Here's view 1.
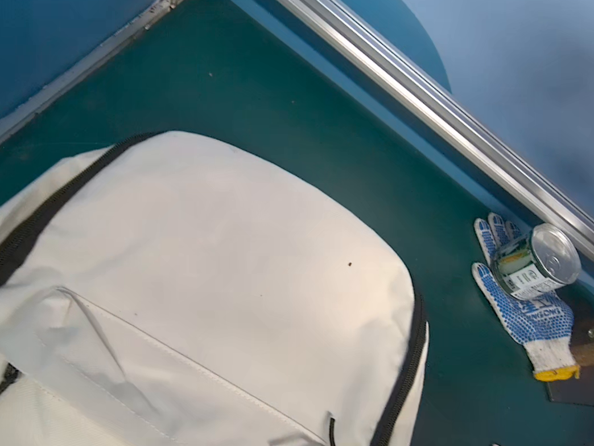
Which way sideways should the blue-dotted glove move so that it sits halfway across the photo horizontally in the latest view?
left
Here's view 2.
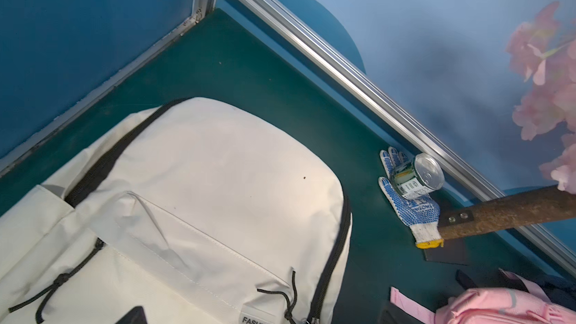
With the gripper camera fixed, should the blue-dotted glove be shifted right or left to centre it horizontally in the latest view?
left
